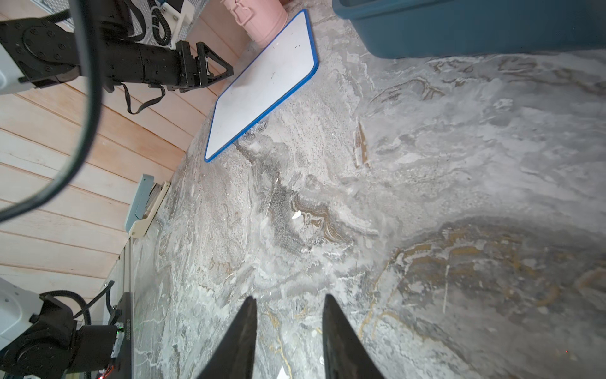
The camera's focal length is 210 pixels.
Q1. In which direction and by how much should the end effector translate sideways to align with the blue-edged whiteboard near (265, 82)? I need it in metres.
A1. 0.054 metres to the left, approximately.

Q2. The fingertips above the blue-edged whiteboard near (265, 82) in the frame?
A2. No.

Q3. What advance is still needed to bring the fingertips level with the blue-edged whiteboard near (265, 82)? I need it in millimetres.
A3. It's 389 millimetres.

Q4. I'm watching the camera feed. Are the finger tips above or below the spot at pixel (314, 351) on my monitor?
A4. In the frame, the finger tips are above the spot at pixel (314, 351).

